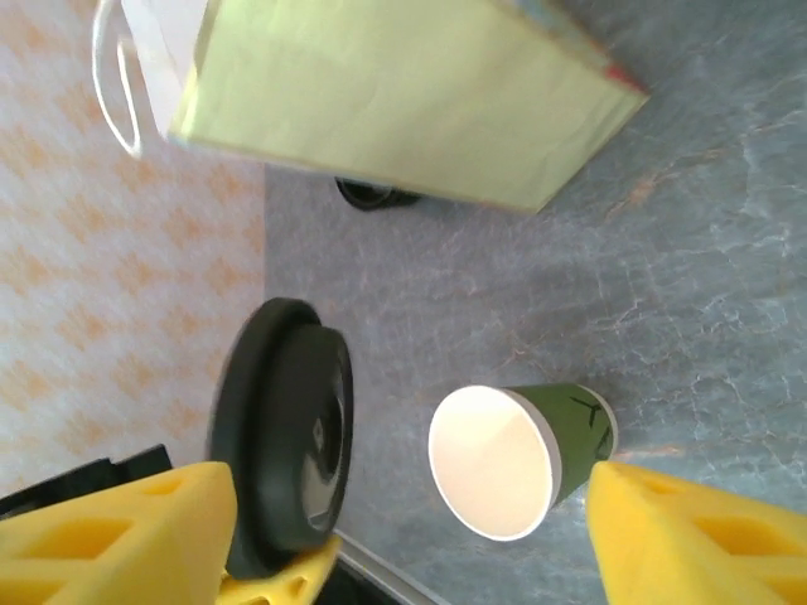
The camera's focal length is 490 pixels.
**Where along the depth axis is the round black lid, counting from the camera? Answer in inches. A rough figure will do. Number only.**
5

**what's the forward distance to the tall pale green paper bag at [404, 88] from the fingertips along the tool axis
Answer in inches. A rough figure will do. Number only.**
7

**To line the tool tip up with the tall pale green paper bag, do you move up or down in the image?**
up

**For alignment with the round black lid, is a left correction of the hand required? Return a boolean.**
True

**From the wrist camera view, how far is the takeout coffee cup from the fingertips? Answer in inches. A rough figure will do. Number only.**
9

